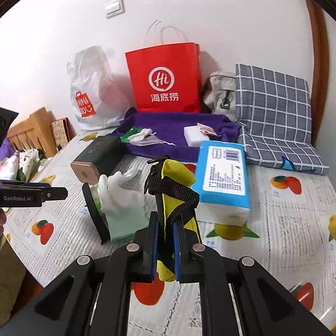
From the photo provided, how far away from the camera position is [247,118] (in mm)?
397

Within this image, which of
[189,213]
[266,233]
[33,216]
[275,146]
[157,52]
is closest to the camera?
[189,213]

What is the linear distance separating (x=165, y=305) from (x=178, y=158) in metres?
0.297

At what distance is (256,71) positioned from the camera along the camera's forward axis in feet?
1.115

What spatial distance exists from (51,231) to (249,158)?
455 millimetres

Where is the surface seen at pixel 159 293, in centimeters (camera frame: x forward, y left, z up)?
(16.5, 1.1, -16.8)

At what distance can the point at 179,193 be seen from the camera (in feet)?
0.405

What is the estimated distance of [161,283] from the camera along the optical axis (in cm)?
17.7

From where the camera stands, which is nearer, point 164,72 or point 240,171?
point 240,171

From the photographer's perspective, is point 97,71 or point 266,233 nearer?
point 266,233

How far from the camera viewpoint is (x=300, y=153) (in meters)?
0.313

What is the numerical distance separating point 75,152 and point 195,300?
0.540 metres

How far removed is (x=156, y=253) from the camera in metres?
0.074

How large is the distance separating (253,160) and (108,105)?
0.481 metres

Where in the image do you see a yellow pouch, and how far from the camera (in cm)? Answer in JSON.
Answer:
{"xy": [175, 176], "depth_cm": 14.2}

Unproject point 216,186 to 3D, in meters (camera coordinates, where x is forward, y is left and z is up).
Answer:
(0.228, -0.071, -0.027)

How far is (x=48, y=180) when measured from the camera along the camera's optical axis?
385 mm

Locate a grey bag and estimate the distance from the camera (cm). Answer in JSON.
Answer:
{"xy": [222, 93], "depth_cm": 45.4}

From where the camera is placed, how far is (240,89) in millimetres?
365
